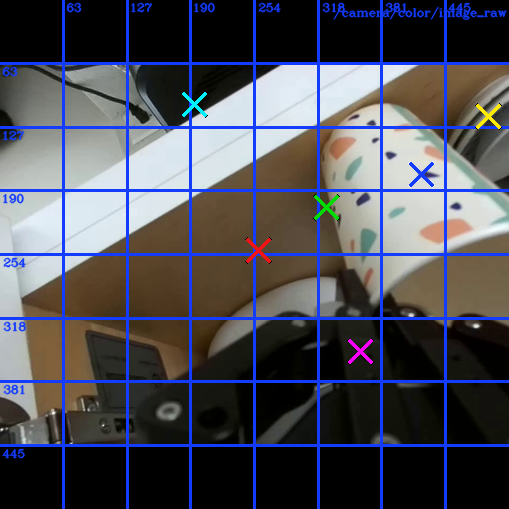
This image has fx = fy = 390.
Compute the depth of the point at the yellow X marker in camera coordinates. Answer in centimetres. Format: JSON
{"answer_cm": 21.1}

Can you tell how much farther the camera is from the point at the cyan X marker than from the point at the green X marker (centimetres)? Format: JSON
{"answer_cm": 14.2}

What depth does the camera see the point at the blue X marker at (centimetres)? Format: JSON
{"answer_cm": 15.2}

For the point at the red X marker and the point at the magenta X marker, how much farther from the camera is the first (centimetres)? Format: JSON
{"answer_cm": 17.8}

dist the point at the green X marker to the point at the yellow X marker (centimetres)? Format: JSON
{"answer_cm": 10.9}

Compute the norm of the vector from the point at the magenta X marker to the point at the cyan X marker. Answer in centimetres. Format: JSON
{"answer_cm": 36.8}

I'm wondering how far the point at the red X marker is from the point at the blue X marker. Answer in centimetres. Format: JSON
{"answer_cm": 14.1}

